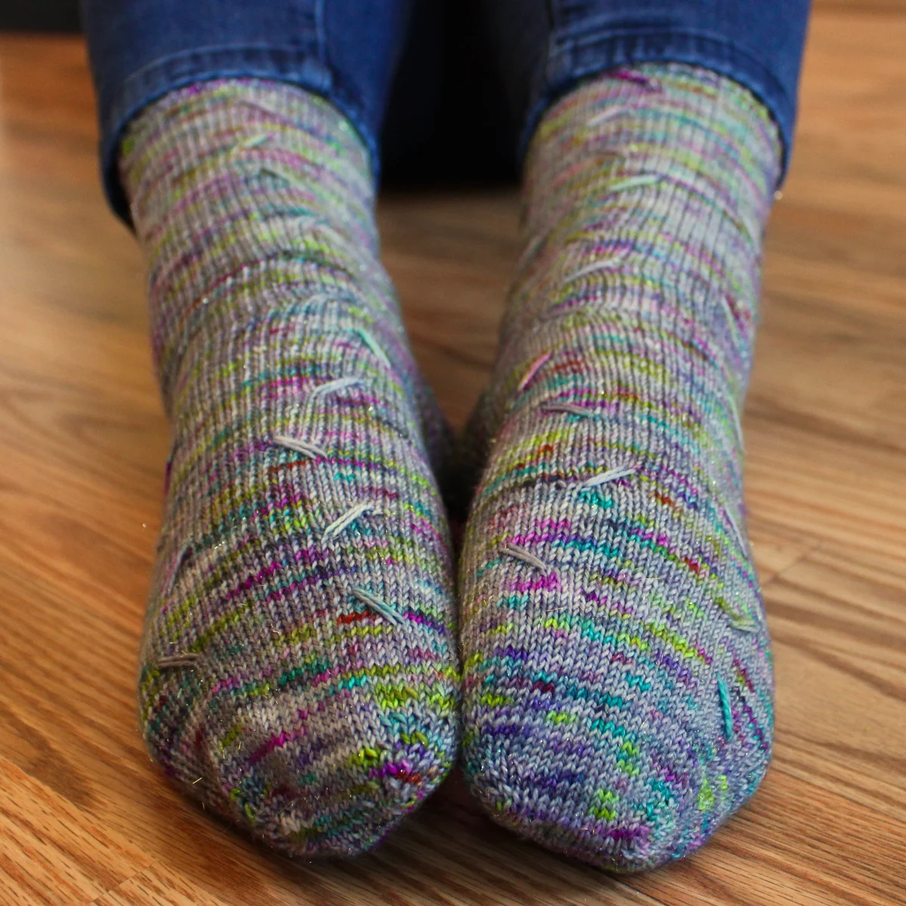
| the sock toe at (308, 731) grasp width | 9 cm |
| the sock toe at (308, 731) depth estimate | 52 cm |
